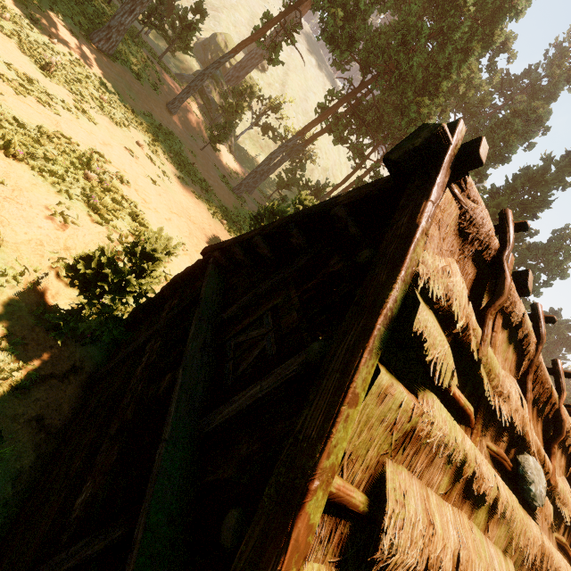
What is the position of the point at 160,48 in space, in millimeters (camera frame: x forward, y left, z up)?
(35344, 15518, 29324)

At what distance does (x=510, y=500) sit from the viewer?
3105mm

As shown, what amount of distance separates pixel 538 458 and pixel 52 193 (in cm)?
1168

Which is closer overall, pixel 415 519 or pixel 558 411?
pixel 415 519

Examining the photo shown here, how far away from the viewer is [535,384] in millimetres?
4711

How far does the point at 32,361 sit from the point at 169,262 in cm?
565

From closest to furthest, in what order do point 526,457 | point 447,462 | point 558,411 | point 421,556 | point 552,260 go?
point 421,556
point 447,462
point 526,457
point 558,411
point 552,260

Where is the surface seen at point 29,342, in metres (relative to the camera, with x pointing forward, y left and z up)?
(6.04, 5.40, -1.20)

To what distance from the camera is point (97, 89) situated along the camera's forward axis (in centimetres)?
1539

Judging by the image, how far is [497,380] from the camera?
10.5ft

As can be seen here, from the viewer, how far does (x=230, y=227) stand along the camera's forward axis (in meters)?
22.0

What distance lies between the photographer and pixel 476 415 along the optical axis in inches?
122

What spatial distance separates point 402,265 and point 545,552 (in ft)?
15.5

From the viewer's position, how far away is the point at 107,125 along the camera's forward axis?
45.9 ft

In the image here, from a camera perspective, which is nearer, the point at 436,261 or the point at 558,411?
the point at 436,261

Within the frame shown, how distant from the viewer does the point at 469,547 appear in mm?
2389

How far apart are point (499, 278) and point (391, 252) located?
1.68m

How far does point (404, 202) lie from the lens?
2.84 m

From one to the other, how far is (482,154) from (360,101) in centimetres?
3039

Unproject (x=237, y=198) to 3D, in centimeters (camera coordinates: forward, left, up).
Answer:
(2675, 447, 815)

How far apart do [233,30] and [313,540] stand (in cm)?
6735

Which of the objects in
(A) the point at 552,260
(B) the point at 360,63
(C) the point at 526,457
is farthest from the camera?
(A) the point at 552,260
